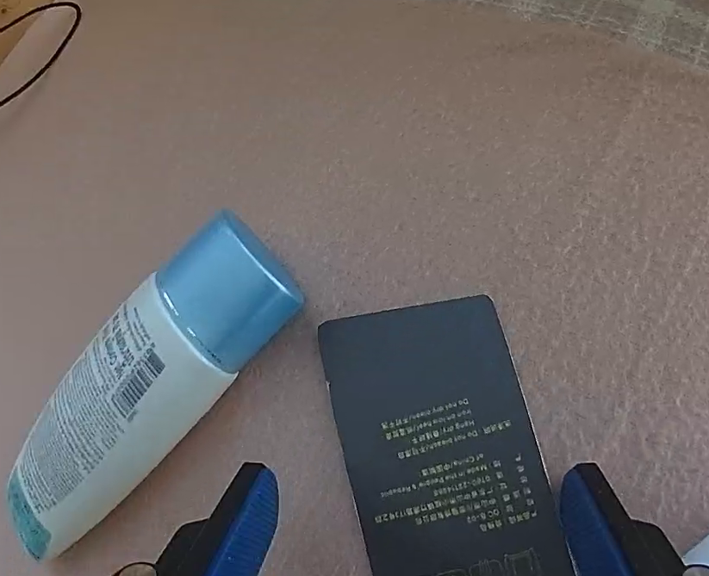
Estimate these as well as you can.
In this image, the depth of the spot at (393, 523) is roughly 126 mm.
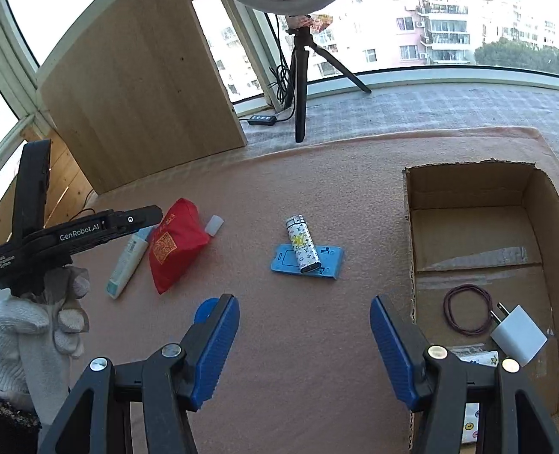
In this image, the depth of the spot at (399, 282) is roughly 238 mm.
